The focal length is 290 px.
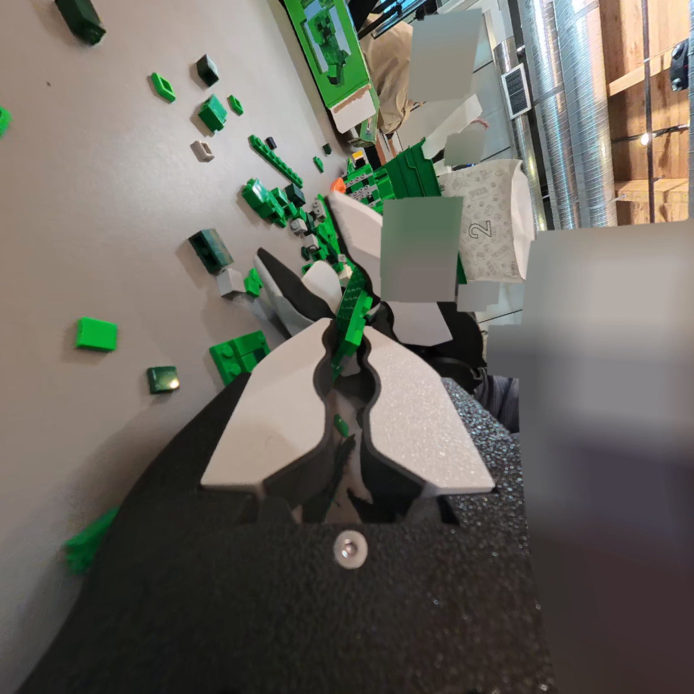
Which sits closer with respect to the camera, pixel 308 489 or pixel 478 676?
pixel 478 676

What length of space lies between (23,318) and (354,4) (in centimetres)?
249.3

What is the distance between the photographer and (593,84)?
3404 millimetres

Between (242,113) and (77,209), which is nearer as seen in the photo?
(77,209)

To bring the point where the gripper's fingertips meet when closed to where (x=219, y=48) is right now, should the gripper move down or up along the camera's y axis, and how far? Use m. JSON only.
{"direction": "up", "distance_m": 0.194}

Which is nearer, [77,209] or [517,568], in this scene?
[517,568]

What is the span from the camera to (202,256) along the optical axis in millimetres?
125

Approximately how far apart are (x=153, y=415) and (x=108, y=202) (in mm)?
71

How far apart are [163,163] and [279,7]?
448 mm

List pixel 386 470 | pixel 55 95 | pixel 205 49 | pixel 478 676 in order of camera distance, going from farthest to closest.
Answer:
pixel 205 49 → pixel 55 95 → pixel 386 470 → pixel 478 676

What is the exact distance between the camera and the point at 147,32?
13.7 cm

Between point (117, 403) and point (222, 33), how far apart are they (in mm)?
275

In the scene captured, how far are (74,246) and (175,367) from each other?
0.043 metres

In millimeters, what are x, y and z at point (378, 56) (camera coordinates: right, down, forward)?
(174, -1618, 1622)

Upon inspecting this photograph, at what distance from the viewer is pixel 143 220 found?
0.346 feet

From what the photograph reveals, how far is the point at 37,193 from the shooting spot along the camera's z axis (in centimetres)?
7.9

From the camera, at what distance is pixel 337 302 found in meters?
0.180

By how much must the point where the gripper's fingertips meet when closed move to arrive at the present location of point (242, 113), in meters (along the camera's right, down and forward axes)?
(-0.070, -0.148, 0.051)

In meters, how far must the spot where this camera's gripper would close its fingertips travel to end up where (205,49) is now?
0.200

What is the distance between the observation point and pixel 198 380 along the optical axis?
10.6cm

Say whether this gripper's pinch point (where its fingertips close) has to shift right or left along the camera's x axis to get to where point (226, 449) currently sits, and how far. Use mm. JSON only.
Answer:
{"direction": "left", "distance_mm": 29}

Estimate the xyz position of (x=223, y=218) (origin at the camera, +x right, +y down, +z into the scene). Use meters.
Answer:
(-0.063, -0.065, 0.148)

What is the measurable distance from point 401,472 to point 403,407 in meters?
0.021

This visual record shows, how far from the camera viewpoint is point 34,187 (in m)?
0.078

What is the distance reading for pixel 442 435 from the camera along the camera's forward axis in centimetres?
7.5

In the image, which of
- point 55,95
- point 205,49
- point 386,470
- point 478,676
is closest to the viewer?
point 478,676

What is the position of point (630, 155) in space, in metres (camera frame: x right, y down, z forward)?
(3.762, -2.536, 3.858)
